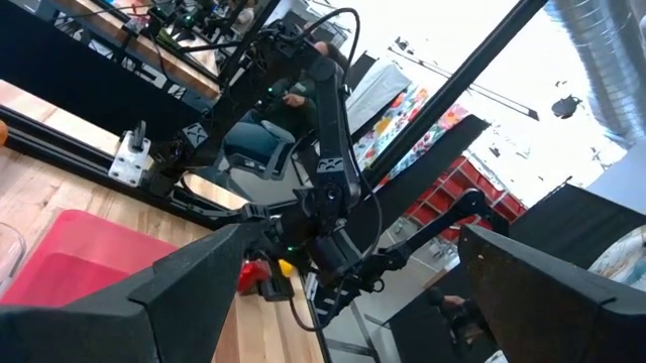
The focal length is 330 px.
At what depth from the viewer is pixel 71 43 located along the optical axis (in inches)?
49.19

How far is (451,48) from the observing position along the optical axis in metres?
4.205

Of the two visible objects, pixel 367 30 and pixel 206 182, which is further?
pixel 367 30

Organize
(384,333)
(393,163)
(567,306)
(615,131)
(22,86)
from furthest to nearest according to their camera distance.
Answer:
(615,131)
(384,333)
(22,86)
(393,163)
(567,306)

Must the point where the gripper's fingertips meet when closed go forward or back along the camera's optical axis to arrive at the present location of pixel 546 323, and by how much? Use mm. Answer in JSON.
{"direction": "back", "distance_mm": 39}

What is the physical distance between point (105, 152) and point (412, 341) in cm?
236.5

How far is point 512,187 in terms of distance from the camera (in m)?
4.414

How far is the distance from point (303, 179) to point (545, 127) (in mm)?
3103

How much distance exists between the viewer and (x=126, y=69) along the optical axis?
4.454 feet

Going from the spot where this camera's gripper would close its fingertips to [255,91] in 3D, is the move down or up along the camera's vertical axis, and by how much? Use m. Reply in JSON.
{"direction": "up", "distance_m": 0.174}

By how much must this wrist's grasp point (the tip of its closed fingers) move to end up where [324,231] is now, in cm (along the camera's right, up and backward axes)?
(-1.1, -5.3, -39.4)

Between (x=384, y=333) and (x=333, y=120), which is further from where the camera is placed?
(x=384, y=333)

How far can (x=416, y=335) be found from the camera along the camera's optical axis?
235.8 centimetres

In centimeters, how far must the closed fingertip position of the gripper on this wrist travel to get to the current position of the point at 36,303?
43.0

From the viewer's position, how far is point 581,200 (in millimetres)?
2037

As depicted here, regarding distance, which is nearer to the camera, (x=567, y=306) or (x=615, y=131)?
(x=567, y=306)

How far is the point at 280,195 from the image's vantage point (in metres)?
3.050

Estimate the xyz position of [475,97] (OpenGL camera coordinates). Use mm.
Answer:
(1868, 1077, -4027)

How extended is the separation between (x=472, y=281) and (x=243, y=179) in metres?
2.736

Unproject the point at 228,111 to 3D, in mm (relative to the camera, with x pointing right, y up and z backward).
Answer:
(-167, 126, -564)

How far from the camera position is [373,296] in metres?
2.899

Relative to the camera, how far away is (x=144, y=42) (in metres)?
1.353

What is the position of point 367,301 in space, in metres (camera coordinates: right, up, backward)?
(0.363, -0.999, -2.765)

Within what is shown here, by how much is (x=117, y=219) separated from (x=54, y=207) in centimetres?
8.5

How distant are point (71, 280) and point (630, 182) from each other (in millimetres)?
3794

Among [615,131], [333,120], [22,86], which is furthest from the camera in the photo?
[615,131]

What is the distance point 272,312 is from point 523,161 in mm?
4586
